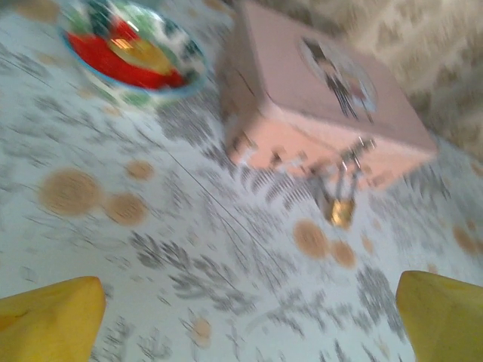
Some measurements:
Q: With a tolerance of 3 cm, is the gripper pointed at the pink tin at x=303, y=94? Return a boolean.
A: false
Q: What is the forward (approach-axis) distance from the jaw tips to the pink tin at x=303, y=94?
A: about 21.0 cm
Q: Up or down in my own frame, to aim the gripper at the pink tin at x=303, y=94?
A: up
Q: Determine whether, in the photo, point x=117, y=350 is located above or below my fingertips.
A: below
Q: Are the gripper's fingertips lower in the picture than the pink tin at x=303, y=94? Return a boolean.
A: true
